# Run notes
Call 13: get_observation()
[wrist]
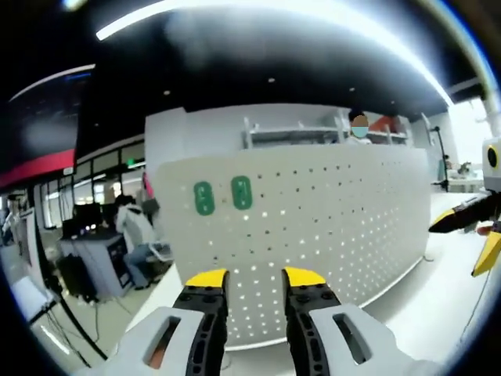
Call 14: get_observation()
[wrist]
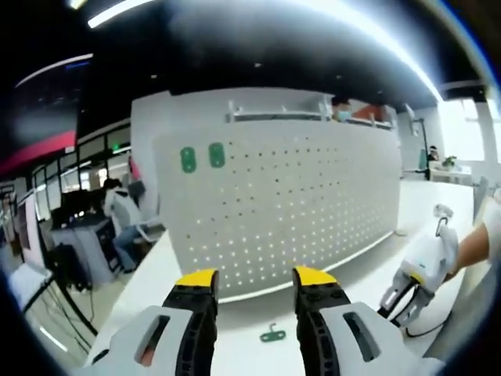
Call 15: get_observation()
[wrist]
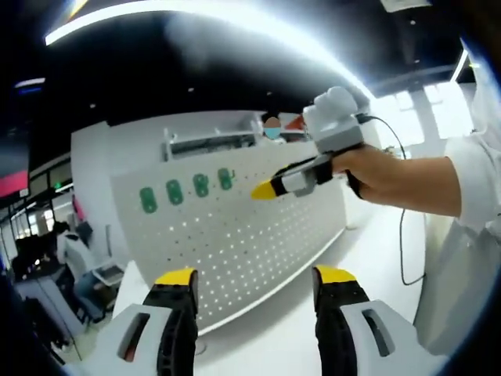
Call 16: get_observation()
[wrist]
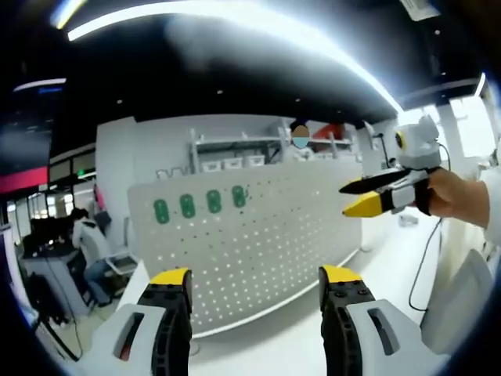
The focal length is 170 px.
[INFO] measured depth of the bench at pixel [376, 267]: 0.40 m
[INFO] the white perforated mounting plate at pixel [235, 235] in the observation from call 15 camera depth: 0.34 m
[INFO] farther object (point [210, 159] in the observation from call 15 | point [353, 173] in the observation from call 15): Point [210, 159] in the observation from call 15
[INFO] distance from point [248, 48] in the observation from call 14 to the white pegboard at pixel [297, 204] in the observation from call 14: 2.27 m
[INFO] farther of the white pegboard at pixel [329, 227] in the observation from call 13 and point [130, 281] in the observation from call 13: Point [130, 281] in the observation from call 13
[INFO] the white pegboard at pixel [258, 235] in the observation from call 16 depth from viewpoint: 0.35 m
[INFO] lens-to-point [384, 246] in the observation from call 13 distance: 0.26 m
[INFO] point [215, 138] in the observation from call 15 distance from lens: 2.43 m
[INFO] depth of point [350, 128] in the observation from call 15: 0.16 m
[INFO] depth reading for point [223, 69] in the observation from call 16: 1.77 m
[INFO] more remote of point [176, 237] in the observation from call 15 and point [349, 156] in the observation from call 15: Point [176, 237] in the observation from call 15
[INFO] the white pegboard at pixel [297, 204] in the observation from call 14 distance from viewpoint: 0.33 m
